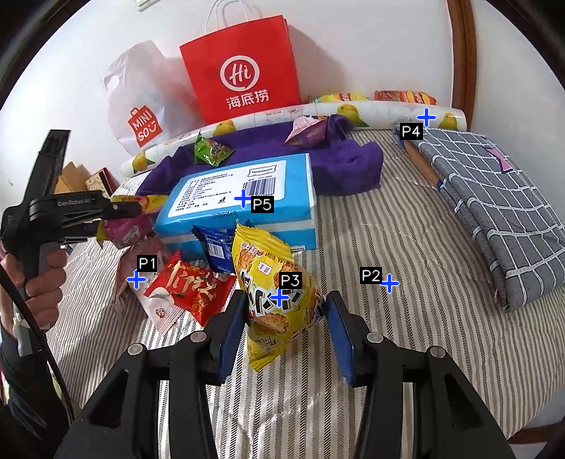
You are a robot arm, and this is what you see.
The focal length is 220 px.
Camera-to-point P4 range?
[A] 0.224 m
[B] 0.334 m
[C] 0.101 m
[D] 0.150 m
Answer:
[B]
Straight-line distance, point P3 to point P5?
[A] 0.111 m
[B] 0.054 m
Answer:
[A]
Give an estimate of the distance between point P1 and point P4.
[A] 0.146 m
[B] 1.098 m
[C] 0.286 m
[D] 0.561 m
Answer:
[D]
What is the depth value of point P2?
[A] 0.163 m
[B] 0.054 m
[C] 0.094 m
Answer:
[A]
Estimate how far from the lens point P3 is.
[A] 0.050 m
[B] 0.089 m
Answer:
[B]
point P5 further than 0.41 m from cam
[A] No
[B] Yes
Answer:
[A]
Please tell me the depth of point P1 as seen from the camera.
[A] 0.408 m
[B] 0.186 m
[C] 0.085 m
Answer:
[B]
